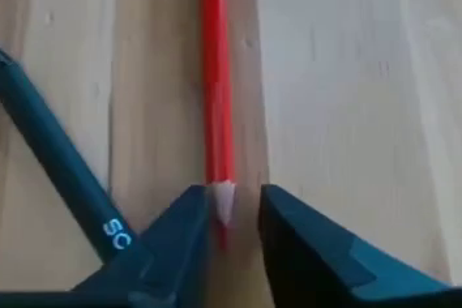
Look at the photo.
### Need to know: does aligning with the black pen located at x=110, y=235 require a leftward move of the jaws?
yes

